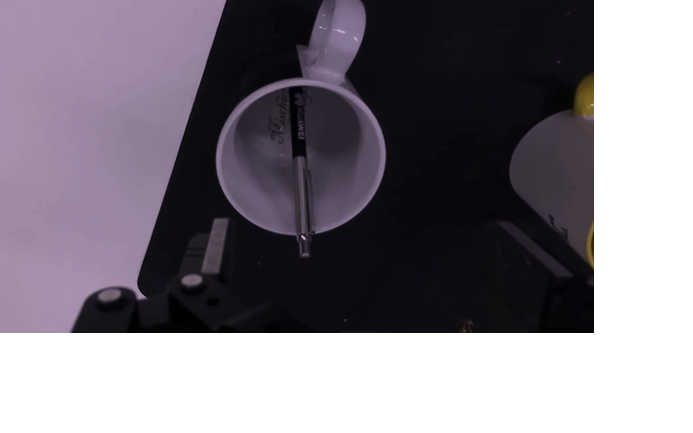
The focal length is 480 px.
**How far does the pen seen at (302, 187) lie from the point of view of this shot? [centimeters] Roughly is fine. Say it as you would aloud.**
twenty-seven centimetres

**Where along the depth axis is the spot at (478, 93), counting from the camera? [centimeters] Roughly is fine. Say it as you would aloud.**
thirty-five centimetres

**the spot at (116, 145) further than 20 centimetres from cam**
yep

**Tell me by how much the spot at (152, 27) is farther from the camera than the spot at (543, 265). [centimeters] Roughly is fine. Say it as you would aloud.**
eighteen centimetres

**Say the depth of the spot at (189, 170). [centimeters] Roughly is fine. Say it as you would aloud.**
thirty-seven centimetres

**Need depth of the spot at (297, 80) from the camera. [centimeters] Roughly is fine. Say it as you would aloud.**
twenty-three centimetres

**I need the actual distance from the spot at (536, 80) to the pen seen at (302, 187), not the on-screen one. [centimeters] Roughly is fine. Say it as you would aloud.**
nineteen centimetres

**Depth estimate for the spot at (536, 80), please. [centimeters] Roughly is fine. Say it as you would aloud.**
thirty-four centimetres

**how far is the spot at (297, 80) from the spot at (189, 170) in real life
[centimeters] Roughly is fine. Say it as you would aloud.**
sixteen centimetres

